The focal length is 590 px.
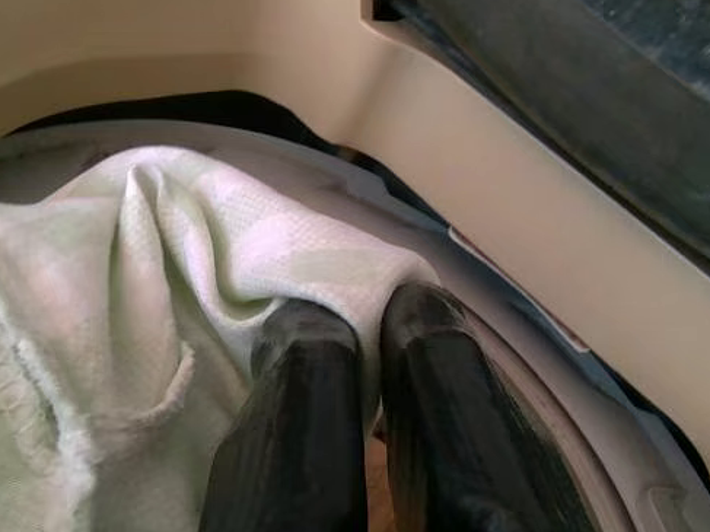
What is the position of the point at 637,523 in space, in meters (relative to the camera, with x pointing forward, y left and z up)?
(0.313, -0.148, -0.135)

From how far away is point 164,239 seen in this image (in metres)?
0.105

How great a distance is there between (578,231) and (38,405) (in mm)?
259

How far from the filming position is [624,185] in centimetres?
26.0

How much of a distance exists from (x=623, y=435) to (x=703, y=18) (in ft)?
0.687

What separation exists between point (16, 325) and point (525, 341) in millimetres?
302

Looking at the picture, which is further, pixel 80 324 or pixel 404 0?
pixel 404 0

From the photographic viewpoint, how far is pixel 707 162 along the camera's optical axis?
0.794 ft

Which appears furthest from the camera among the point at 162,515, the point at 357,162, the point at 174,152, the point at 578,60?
the point at 357,162

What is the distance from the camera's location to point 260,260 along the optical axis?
0.095 m

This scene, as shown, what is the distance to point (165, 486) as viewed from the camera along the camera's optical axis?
77mm

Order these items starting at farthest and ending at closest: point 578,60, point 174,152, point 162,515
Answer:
1. point 578,60
2. point 174,152
3. point 162,515

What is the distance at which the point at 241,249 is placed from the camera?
0.099 m

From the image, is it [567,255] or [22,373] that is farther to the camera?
[567,255]

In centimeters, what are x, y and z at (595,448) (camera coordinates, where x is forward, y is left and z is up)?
(32.8, -13.2, -10.0)

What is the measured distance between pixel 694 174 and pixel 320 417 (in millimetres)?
237

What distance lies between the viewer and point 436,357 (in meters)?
0.070

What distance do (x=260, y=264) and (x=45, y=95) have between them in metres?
0.195

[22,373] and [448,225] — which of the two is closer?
[22,373]

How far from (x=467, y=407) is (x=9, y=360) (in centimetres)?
5.9

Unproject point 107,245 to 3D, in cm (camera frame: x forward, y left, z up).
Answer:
(10.0, 4.3, 0.4)

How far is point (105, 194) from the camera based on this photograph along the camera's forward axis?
4.13 inches

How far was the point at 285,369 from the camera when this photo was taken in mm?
69
